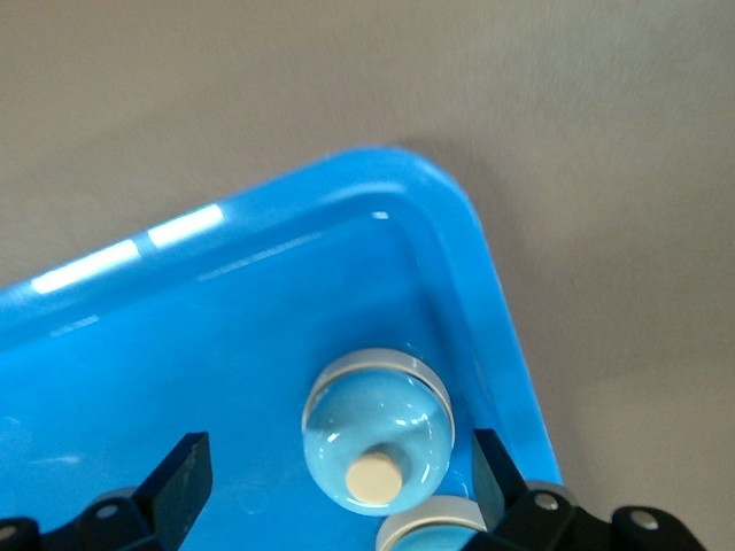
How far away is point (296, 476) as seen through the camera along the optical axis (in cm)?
20.9

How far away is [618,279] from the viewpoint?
17.7 centimetres

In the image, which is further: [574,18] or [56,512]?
[56,512]

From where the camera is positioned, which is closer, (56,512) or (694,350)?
(694,350)

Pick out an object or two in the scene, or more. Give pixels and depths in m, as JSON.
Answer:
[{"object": "blue bell", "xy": [378, 441], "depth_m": 0.158}, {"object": "tray", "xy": [231, 380], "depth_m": 0.199}]

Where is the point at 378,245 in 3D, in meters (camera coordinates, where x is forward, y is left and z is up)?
(0.178, -0.003, 0.013)

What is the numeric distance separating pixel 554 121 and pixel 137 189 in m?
0.168

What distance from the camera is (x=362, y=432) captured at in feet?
0.520

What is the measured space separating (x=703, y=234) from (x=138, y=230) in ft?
0.750

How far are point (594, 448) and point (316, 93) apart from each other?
0.192 m

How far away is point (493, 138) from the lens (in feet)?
0.551

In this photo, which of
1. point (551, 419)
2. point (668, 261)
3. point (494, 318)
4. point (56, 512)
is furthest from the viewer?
point (56, 512)

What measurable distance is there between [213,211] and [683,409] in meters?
0.207

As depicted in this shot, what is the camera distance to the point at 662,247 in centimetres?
17.3

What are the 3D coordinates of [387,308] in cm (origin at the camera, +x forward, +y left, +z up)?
(18.4, -0.7, -1.3)

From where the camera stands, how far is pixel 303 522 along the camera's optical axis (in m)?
0.216

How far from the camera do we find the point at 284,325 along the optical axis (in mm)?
191

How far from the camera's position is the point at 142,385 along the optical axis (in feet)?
0.664
